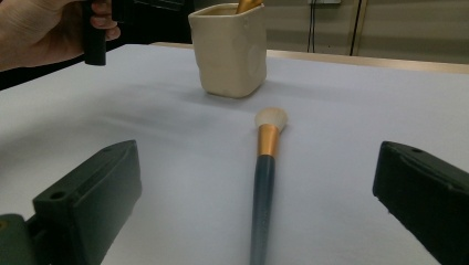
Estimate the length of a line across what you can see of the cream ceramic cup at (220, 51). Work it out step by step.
True span ≈ 9.7 cm
Endpoints: (194, 54), (266, 48)
Span in the image = √((266 − 194)² + (54 − 48)²) = 72 px
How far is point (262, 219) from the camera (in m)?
0.167
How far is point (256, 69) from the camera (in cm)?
32.4
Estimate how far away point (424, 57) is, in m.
1.236
